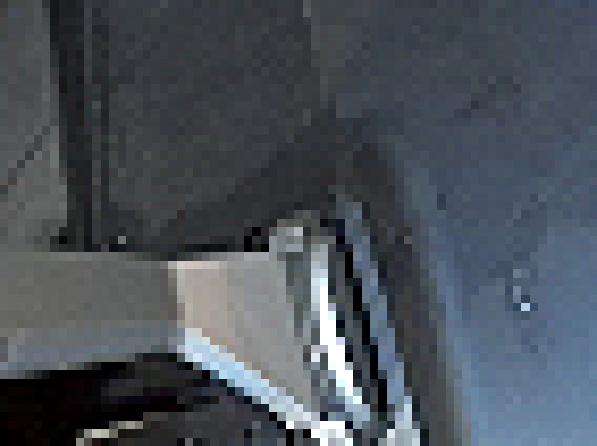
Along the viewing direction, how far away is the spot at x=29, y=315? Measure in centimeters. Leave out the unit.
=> 18.3
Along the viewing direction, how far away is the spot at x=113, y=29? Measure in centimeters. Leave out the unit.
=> 57.1
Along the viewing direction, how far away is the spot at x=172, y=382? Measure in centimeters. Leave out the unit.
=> 28.7
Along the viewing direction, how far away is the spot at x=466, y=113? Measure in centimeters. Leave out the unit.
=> 41.6
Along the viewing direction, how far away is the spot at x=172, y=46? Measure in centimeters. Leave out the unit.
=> 54.2
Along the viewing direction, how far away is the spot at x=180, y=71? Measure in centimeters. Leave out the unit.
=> 53.2
